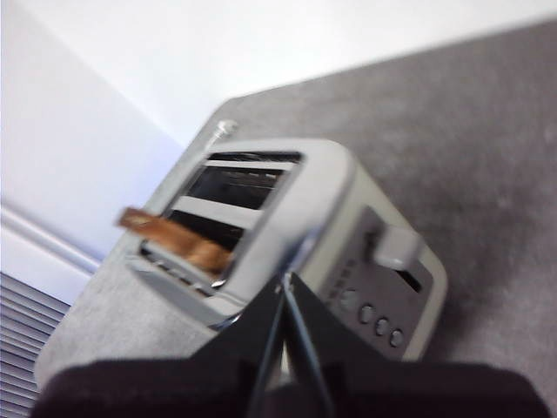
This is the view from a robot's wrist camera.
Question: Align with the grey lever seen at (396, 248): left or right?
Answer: Right.

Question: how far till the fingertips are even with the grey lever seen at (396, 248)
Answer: About 10.7 cm.

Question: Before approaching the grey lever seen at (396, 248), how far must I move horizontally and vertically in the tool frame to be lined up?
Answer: Right by 6.6 cm, down by 3.6 cm.

